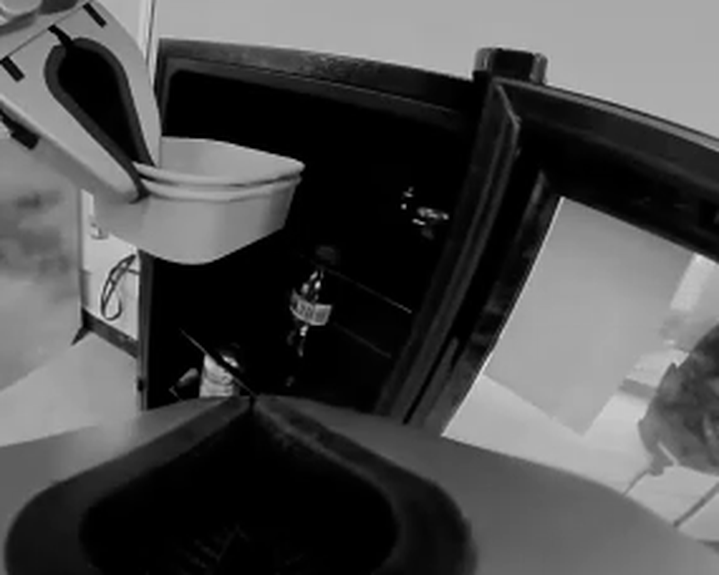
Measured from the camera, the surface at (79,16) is 13 cm away.
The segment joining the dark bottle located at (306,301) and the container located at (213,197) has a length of 32 cm.
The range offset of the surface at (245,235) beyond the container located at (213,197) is 4 cm.
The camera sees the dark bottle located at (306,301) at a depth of 50 cm.
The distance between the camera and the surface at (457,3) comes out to 85 cm.
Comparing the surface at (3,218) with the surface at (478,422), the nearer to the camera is the surface at (478,422).
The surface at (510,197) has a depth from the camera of 18 cm.
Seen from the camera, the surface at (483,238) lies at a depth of 18 cm.
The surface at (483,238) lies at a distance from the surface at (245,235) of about 14 cm.
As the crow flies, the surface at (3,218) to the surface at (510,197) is 115 cm.
